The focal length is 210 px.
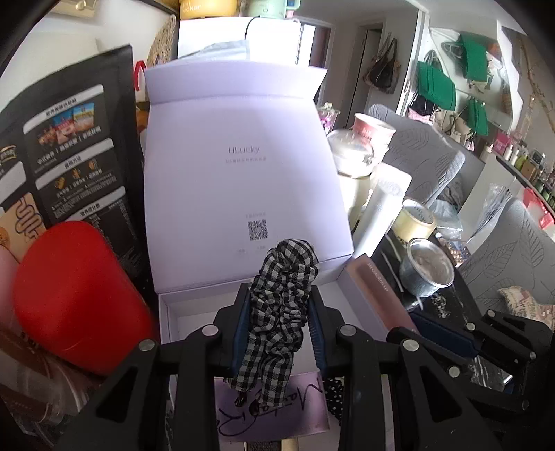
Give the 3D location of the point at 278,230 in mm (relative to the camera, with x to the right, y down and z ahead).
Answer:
(2, -4, 217)

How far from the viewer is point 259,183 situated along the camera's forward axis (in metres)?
0.218

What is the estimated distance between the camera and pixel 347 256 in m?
0.242

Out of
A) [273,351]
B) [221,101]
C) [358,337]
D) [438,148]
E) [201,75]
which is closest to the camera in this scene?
[358,337]

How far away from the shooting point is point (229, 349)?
71mm

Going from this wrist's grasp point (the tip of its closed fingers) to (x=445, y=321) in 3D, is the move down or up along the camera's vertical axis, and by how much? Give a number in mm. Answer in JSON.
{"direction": "down", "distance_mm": 18}

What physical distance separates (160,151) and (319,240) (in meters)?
0.200

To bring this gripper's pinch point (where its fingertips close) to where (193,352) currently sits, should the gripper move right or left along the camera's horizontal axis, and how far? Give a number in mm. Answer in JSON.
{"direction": "left", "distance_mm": 30}

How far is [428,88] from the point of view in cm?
100.8

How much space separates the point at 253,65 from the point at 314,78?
86mm

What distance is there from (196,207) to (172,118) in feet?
0.385

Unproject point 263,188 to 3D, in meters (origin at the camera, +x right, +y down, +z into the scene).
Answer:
(-0.014, -0.048, 0.218)

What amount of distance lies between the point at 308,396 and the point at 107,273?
0.158 meters

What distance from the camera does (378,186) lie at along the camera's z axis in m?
0.235

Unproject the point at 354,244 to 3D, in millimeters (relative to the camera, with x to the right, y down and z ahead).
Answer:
(116, 14, 302)

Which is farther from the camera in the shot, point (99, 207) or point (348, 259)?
point (348, 259)

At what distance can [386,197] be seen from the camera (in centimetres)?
23.0

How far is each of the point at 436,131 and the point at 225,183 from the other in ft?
2.191

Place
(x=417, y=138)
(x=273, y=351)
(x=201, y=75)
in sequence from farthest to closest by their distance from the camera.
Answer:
(x=417, y=138) → (x=201, y=75) → (x=273, y=351)

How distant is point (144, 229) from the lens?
8.16 inches

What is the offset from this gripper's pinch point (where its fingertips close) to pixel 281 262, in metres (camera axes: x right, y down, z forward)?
(0.003, -0.021, -0.023)

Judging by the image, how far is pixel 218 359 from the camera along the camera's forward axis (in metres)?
0.067

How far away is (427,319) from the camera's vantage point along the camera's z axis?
9.8 centimetres

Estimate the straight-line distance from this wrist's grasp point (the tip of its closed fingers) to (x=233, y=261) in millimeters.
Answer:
82

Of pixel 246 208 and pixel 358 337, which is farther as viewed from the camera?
pixel 246 208

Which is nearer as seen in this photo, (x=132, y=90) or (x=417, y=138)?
(x=132, y=90)

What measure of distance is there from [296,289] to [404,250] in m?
0.336
